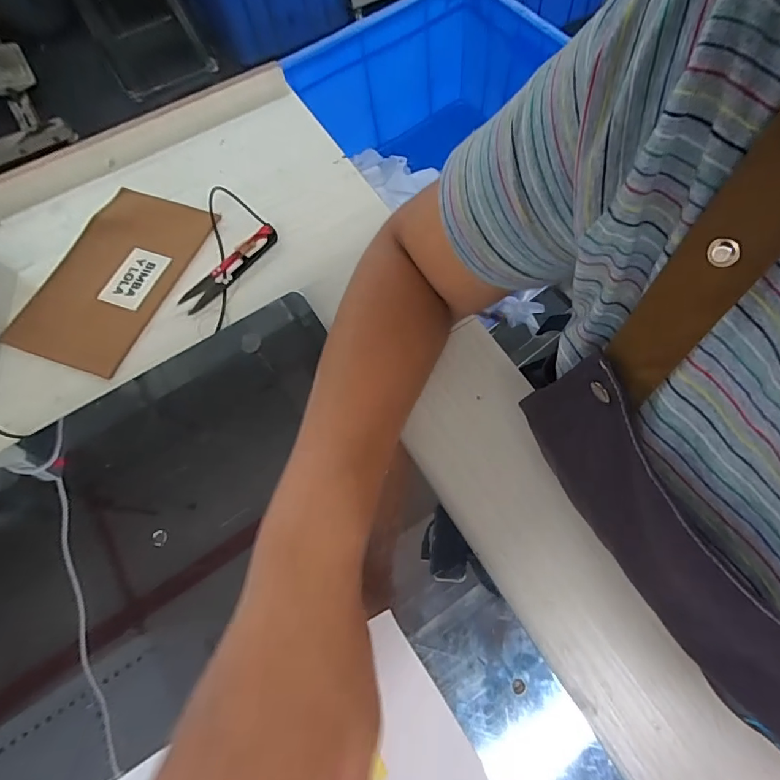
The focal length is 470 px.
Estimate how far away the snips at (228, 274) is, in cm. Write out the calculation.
Edges: (188, 311), (276, 233)
Physical span: about 10.6 cm
Span in the image = sqrt((276 - 188)^2 + (311 - 233)^2) = 118 px
Depth = focal length * physical span / span in the image = 470 * 10.6 / 118 = 42.2 cm
